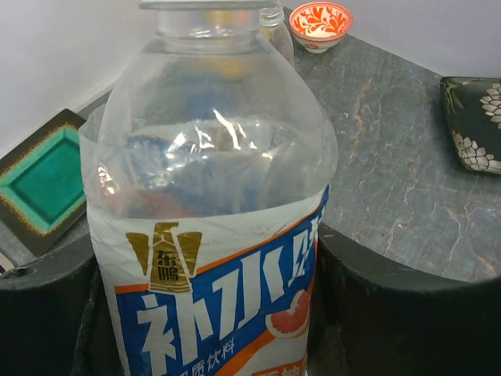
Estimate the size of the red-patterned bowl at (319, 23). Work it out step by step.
True size ~ 11.5 cm
Edge pixels: (296, 38), (346, 8)
Size in pixels = sqrt((346 - 296)**2 + (38 - 8)**2) = 58 px
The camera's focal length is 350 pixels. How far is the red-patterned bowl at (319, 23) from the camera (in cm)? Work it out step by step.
Distance = focal length * true size / size in pixels = 350 * 11.5 / 58 = 69.4 cm
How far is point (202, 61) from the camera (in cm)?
7.9
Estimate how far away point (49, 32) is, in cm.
58.1
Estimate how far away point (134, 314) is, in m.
0.077
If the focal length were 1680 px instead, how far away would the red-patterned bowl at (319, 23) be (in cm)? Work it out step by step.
Distance = focal length * true size / size in pixels = 1680 * 11.5 / 58 = 333.1 cm
